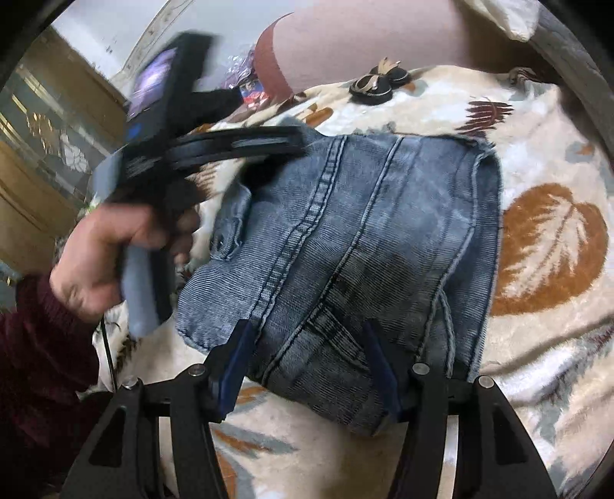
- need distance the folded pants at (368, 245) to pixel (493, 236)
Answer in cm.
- 8.0cm
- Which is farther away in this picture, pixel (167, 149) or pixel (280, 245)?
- pixel (280, 245)
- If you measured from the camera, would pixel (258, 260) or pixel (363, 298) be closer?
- pixel (363, 298)
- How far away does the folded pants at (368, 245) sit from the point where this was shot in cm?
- 12.6cm
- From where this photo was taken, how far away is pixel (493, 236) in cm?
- 10.8cm
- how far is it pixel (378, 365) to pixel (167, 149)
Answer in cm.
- 14.6cm
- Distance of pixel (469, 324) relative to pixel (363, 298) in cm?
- 5.9cm
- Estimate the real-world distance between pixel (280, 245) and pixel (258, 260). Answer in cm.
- 1.7cm
